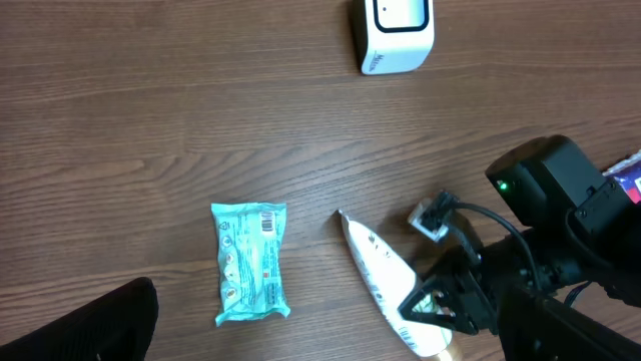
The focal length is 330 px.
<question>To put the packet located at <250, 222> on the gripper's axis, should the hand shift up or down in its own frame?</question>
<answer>down</answer>
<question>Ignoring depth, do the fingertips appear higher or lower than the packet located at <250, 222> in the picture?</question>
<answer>lower</answer>
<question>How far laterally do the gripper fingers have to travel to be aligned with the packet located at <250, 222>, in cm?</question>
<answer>left by 8.1 cm</answer>
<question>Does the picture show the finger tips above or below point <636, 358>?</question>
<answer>above</answer>
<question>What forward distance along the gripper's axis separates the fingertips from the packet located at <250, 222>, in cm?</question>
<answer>23.9 cm</answer>
